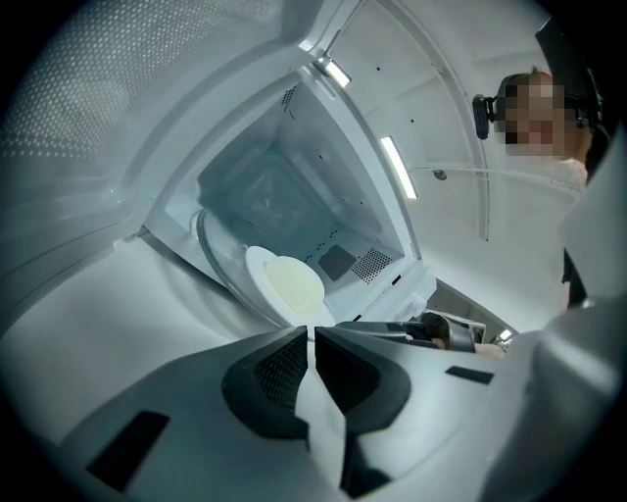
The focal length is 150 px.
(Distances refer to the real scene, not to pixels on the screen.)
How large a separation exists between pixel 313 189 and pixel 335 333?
0.349 metres

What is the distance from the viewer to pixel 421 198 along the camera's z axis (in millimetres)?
2862

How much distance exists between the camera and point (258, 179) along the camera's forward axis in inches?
12.72

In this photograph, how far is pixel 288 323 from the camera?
12.1 cm

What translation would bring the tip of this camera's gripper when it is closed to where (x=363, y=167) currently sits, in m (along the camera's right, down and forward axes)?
(0.050, -0.149, 0.035)

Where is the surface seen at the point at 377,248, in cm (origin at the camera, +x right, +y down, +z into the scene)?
(13.1, -0.9, 27.8)

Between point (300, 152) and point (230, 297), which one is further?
point (300, 152)

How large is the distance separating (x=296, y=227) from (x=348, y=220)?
0.142 m

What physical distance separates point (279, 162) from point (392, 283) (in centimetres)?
36.2

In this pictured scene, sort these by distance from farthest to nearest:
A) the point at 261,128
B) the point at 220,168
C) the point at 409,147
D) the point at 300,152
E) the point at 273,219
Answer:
1. the point at 409,147
2. the point at 273,219
3. the point at 300,152
4. the point at 220,168
5. the point at 261,128

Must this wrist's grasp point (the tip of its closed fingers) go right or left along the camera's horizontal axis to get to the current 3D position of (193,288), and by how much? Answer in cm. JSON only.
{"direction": "left", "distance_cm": 13.2}

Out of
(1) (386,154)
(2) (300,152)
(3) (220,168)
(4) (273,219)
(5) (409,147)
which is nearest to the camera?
(1) (386,154)

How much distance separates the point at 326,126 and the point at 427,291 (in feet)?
1.054

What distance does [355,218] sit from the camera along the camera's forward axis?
0.331 m

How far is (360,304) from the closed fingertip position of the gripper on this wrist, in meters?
0.149

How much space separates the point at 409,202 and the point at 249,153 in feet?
13.442

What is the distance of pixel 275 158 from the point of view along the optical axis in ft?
1.025

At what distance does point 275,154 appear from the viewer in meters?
0.308

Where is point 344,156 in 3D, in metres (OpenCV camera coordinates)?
(0.039, -0.115, 0.155)

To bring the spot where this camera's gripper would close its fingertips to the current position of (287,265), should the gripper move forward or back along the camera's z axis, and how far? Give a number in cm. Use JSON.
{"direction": "forward", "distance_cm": 5.4}

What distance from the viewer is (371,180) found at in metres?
0.153

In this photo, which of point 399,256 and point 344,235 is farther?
point 344,235

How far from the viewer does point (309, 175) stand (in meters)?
0.328

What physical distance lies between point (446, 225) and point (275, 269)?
12.727 feet

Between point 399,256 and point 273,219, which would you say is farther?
point 273,219

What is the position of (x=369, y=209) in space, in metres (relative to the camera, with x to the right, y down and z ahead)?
(0.099, -0.075, 0.236)

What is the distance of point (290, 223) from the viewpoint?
1.286ft
